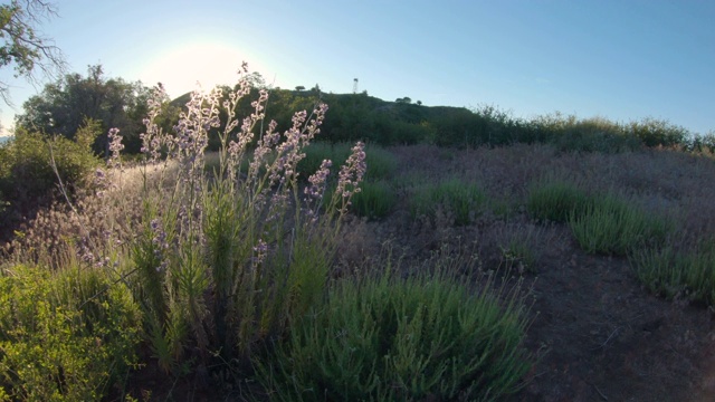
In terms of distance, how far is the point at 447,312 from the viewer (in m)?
3.66

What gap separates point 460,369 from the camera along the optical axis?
3.35 metres

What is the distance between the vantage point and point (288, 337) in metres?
3.88

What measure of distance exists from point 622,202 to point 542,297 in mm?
2350

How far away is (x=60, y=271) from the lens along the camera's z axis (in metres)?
4.40

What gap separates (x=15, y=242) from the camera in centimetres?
489

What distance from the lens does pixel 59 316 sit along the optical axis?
3271 mm

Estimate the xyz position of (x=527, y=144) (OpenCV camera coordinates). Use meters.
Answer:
(4.62, -1.53, 15.30)

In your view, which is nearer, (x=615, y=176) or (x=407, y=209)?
(x=407, y=209)

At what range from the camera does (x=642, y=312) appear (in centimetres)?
485

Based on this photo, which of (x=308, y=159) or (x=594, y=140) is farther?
(x=594, y=140)

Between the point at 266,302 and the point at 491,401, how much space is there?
1569 mm

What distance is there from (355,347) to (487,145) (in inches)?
484

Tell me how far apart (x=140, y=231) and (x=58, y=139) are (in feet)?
23.8

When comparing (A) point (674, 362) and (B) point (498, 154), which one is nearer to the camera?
(A) point (674, 362)

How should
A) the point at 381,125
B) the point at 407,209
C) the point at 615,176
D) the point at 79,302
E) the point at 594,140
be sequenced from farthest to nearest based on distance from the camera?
1. the point at 381,125
2. the point at 594,140
3. the point at 615,176
4. the point at 407,209
5. the point at 79,302

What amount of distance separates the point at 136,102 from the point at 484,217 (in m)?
33.0

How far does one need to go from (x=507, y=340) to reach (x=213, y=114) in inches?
97.0

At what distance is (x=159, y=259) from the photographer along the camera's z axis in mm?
3504

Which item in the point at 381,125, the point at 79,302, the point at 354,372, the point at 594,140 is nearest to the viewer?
the point at 354,372

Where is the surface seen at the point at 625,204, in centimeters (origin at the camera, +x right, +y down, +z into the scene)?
(315, 5, 665)

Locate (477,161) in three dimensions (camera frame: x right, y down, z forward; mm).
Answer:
(2346, -775, 11023)

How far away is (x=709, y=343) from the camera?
14.5ft
